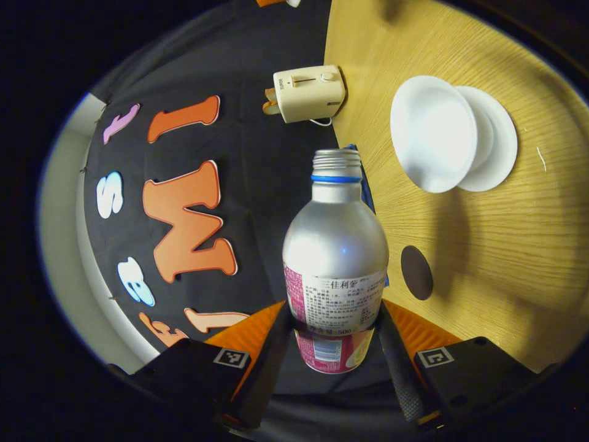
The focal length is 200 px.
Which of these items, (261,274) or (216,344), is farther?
(261,274)

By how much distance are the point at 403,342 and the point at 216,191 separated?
55.1 centimetres

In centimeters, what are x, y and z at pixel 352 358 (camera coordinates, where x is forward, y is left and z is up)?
(10.6, -3.6, -11.4)

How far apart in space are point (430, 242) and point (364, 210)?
162 millimetres

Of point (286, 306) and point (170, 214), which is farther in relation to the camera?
point (170, 214)

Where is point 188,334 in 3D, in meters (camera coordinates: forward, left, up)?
(0.578, 0.453, -0.499)

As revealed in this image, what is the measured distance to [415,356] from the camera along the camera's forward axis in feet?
0.184

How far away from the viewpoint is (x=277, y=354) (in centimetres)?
8.7

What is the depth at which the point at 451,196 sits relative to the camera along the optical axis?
0.142 m

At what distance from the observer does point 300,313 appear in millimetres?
106

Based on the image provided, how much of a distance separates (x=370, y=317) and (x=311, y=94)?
1.435 feet

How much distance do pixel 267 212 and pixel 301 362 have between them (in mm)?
611

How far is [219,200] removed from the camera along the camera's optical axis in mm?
520

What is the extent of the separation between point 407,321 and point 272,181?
19.68 inches

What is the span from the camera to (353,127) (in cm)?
36.5

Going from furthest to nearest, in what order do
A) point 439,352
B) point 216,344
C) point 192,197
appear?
point 192,197
point 216,344
point 439,352

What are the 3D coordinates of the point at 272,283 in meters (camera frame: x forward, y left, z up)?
(0.532, 0.069, -0.199)

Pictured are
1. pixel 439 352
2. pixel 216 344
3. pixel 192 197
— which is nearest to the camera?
pixel 439 352

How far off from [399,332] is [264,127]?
1.982ft

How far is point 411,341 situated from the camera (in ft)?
0.232

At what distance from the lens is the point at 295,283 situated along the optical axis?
101mm

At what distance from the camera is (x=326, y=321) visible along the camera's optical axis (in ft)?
0.314

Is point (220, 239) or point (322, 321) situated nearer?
point (322, 321)
